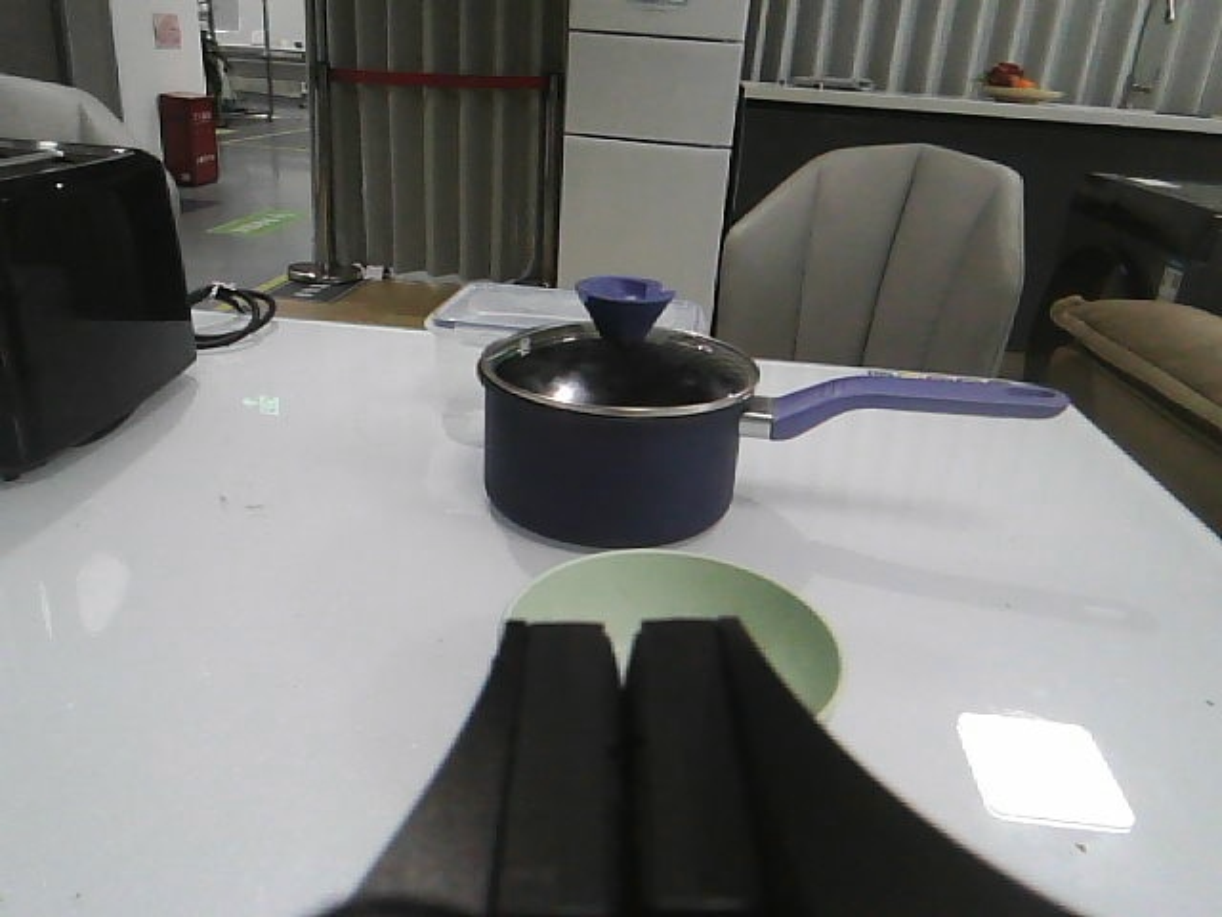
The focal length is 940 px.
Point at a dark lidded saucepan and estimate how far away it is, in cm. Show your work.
Location: (611, 449)
Endpoints: (485, 420), (1032, 385)
Size in the image = sqrt((1032 - 485)**2 + (420 - 385)**2) = 548 px
Physical size ~ 31.7 cm
Distance = focal length * physical size / size in the image = 940 * 31.7 / 548 = 54.4 cm
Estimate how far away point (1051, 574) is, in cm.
56.3
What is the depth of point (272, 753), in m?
0.38
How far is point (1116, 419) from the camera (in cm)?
152.7
